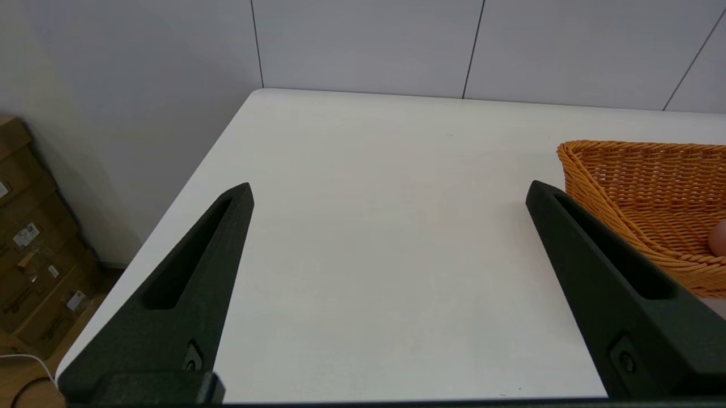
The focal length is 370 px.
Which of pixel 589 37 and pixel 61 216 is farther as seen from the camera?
pixel 61 216

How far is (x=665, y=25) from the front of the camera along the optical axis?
24.98 inches

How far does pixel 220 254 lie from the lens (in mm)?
91

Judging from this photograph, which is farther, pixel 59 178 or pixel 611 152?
pixel 59 178

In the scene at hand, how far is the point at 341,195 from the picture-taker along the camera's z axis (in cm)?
47.2

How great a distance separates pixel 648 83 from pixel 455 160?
0.470 meters

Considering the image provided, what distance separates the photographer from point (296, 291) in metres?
0.354

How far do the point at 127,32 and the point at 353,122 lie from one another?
1.502ft

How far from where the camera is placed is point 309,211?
0.445m

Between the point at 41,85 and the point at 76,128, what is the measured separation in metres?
0.101

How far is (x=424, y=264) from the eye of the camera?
0.390m

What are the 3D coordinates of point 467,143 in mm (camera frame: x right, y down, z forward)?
(160, -107, 595)

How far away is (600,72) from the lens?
0.690 meters

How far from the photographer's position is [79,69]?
727 mm

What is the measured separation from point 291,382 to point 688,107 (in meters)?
0.907

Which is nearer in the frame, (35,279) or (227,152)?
(227,152)

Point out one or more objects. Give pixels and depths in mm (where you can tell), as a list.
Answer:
- peach [719,238]
- basket [652,192]: 459 mm

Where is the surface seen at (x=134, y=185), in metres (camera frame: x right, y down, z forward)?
(-0.595, -0.061, 0.921)
